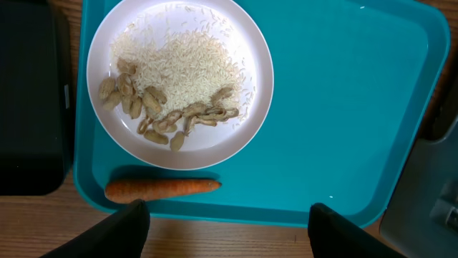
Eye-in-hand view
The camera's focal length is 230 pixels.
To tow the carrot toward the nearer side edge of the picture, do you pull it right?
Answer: no
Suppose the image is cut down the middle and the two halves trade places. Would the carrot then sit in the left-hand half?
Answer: no
